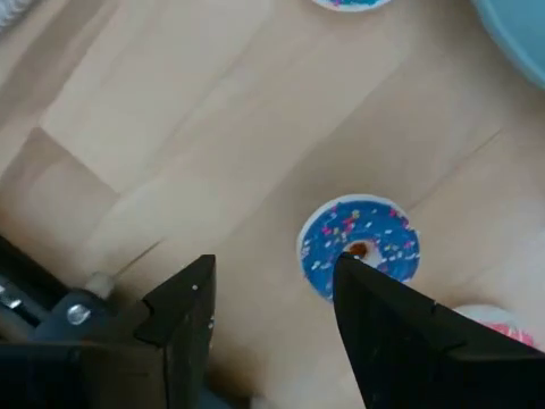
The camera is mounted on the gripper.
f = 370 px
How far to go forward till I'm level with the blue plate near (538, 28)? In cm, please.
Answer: Around 4.3 cm to go.
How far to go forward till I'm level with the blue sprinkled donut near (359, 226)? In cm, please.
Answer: Around 3.9 cm to go.
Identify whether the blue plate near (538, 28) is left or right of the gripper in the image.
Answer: The blue plate near (538, 28)? right.
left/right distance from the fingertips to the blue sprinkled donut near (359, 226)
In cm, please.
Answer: Something like 4.1 cm right.
